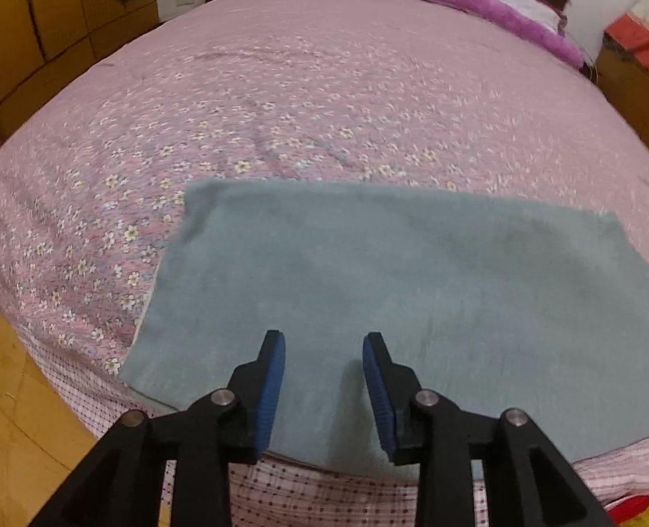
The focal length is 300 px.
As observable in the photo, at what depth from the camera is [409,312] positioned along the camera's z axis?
0.525 feet

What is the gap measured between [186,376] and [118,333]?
7.4 cm

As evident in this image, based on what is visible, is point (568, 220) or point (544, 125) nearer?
point (568, 220)

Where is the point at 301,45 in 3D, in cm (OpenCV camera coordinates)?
(-3.3, -31.5, 35.8)

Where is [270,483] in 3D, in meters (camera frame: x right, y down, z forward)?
(-0.028, 0.117, 0.129)

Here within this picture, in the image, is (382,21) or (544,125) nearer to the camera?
(544,125)

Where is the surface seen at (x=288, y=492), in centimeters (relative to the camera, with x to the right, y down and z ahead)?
(-1.8, 11.9, 12.5)

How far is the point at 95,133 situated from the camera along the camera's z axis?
0.733 ft

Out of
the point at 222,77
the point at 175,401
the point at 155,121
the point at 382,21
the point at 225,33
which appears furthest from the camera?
the point at 382,21

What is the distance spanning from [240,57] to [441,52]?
0.35m

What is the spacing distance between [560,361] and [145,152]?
0.35 metres

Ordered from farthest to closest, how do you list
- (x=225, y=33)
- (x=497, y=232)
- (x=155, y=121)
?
1. (x=225, y=33)
2. (x=155, y=121)
3. (x=497, y=232)

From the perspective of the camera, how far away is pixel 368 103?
0.27 meters

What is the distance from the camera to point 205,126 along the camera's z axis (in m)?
0.23

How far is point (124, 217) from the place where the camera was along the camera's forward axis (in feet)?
0.60

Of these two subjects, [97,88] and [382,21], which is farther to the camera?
[382,21]

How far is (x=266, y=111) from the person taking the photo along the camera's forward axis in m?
0.24

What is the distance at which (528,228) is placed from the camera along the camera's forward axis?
0.20m

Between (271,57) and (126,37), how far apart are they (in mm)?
2315

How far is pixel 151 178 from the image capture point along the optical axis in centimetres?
19.7

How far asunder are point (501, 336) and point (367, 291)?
87 millimetres

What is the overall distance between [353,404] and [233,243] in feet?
0.37

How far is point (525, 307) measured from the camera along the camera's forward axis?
165 millimetres
